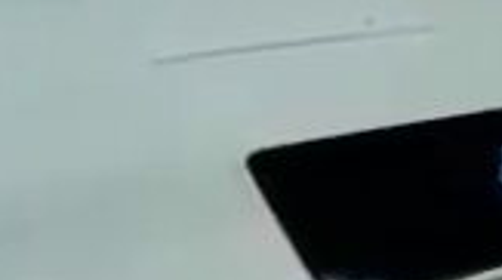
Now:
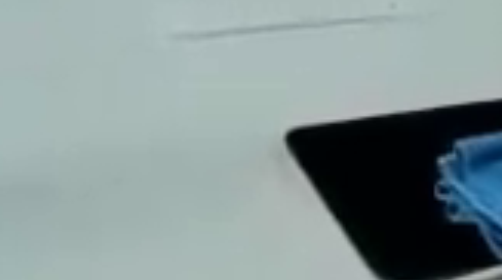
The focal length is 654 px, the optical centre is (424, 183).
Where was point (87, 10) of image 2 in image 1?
[74, 35]
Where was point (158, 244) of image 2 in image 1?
[135, 265]
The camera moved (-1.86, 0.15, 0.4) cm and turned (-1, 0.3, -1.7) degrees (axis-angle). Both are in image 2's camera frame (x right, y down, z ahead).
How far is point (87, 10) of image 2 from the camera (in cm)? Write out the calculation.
In image 1: (74, 35)
Lens distortion: too large to triangulate
Depth by eye ≈ 60.4 cm
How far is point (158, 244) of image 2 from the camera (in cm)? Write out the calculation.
In image 1: (135, 265)
Lens distortion: too large to triangulate
Depth by eye ≈ 30.7 cm
